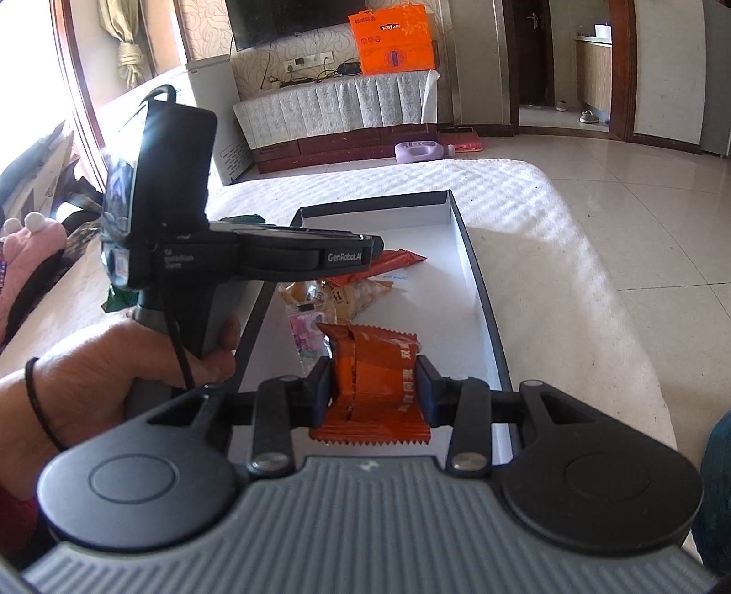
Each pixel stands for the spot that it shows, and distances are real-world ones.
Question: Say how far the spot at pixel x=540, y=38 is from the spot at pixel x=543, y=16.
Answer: Approx. 0.26 m

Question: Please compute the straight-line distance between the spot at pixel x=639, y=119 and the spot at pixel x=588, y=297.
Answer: Approx. 2.60 m

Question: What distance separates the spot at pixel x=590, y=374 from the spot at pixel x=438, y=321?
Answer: Approx. 0.12 m

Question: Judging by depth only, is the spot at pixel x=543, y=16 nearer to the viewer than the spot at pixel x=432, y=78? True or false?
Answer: False

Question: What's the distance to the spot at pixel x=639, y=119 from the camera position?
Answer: Approx. 1.70 m

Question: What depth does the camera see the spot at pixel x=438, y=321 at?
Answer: Approx. 0.26 m

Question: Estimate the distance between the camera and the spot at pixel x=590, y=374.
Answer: Approx. 0.19 m

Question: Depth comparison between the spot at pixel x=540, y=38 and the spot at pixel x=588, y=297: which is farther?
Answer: The spot at pixel x=540, y=38

